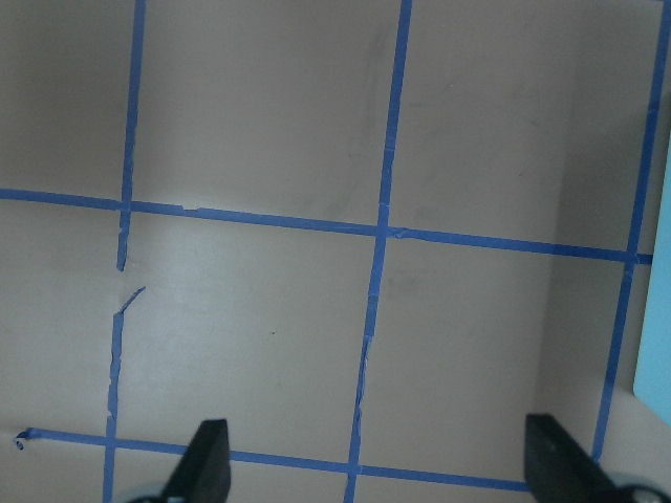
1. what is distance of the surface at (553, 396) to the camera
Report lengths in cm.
47.3 cm
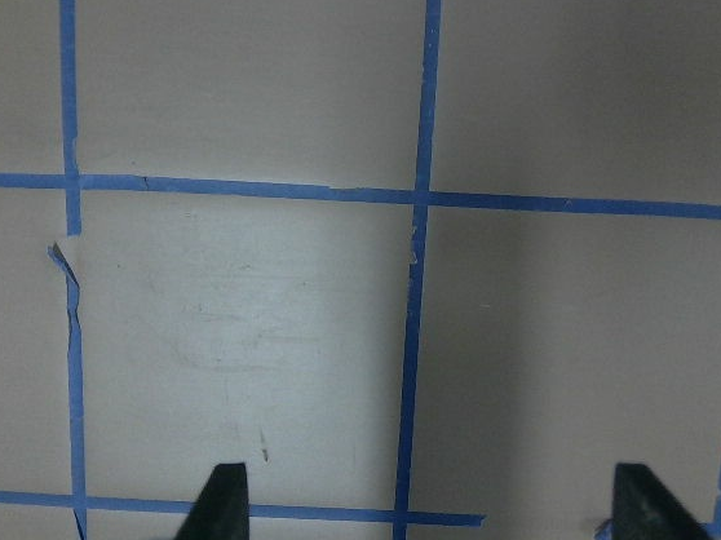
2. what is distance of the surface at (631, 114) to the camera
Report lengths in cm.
39.9 cm
